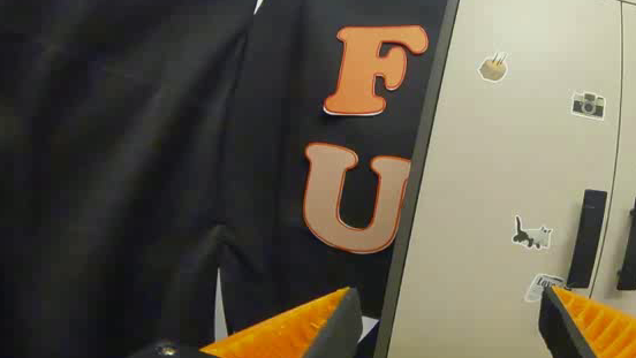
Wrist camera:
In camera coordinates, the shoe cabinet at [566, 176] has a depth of 39.5 cm.
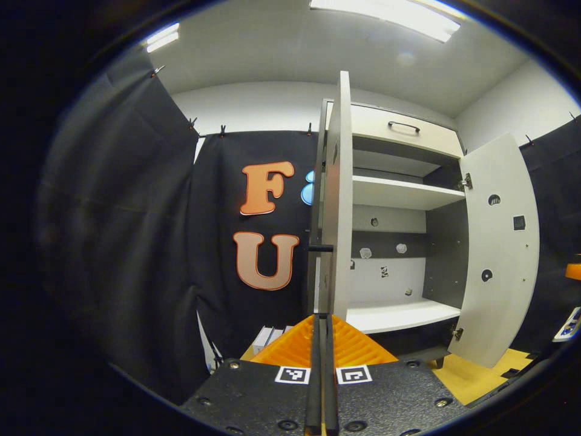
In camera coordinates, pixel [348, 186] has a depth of 15.9 cm.
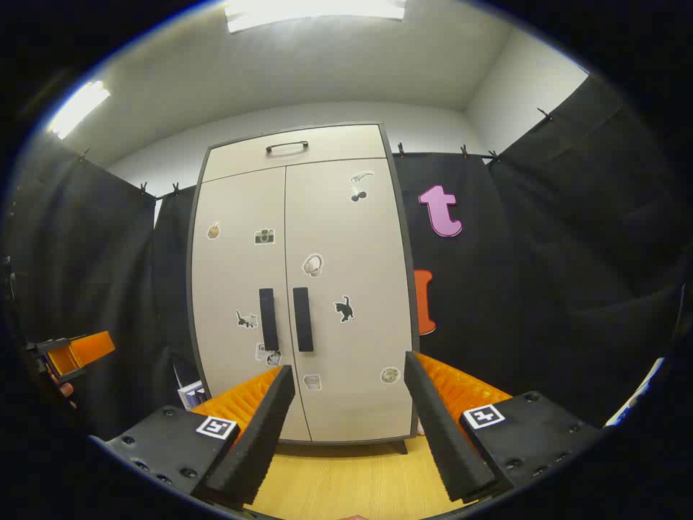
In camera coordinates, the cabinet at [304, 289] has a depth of 44.7 cm.
